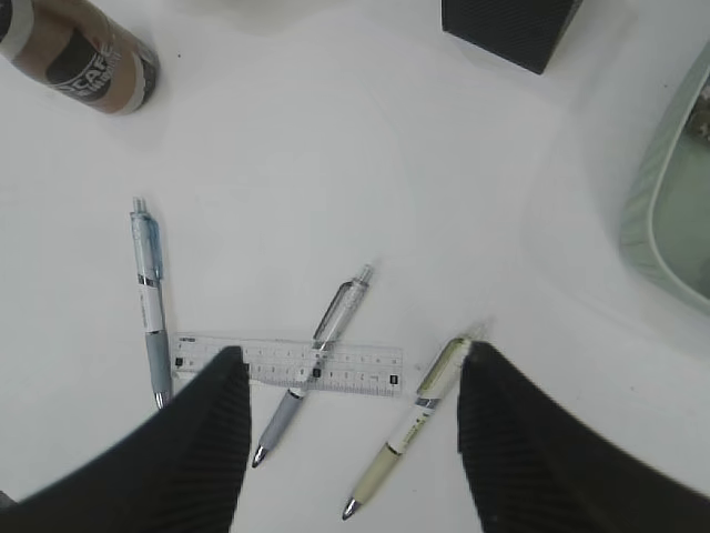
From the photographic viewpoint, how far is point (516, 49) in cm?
33.0

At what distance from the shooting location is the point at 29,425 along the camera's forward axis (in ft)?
1.286

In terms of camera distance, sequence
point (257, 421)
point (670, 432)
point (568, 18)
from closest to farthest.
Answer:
point (568, 18)
point (670, 432)
point (257, 421)

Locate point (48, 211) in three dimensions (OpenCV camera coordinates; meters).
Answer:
(-0.225, -0.025, 0.400)

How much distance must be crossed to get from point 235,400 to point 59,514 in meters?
0.043

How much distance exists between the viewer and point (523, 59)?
1.105 ft

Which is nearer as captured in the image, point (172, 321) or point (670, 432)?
point (670, 432)

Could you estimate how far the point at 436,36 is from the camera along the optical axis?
1.181ft

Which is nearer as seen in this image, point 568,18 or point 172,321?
point 568,18

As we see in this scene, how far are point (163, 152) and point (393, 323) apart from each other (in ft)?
0.660

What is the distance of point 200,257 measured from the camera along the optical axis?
37.6 cm

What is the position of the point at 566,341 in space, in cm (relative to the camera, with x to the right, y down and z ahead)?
(12.7, 5.8, 33.1)

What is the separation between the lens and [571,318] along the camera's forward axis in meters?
0.331

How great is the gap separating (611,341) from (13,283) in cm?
41.1

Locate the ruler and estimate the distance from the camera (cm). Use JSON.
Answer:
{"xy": [288, 363], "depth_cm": 35.1}

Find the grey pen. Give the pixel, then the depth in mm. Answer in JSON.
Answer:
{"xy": [312, 361], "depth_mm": 347}

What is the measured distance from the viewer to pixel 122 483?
0.070 m

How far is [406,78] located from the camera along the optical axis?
0.361 m

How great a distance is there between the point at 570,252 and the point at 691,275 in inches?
2.64
